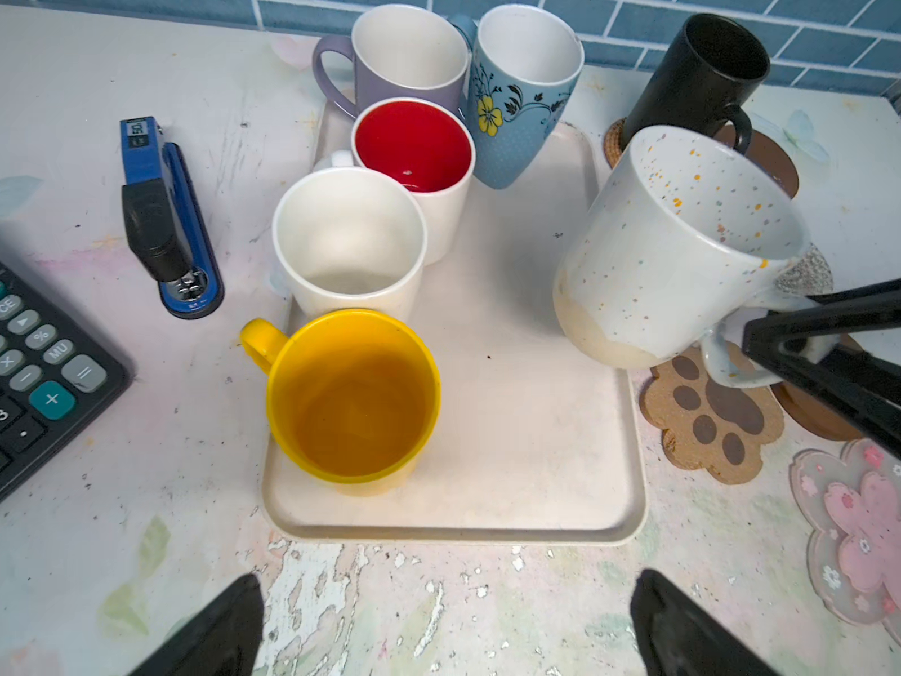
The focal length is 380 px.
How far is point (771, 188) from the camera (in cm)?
18.8
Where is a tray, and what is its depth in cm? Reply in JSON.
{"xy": [529, 470], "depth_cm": 28.3}
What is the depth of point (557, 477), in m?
0.28
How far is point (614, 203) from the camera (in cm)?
18.1
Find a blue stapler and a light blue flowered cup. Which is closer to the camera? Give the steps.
Blue stapler: at (169, 243), depth ≈ 23.7 cm
Light blue flowered cup: at (529, 50), depth ≈ 31.2 cm
Comparison: 23.7 < 31.2
Answer: blue stapler
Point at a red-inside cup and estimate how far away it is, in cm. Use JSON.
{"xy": [413, 144], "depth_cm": 29.7}
